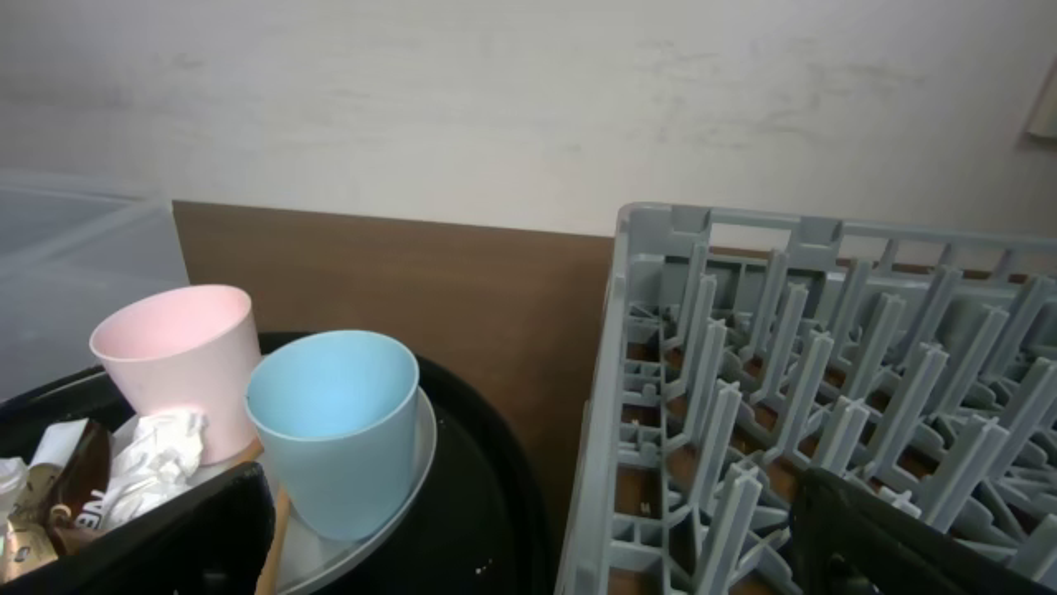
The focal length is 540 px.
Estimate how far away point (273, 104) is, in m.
0.624
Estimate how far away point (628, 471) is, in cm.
30.8
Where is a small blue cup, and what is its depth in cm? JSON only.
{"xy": [332, 402], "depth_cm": 27.9}
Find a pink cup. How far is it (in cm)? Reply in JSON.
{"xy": [162, 329], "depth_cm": 30.8}
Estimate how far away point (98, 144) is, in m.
0.694
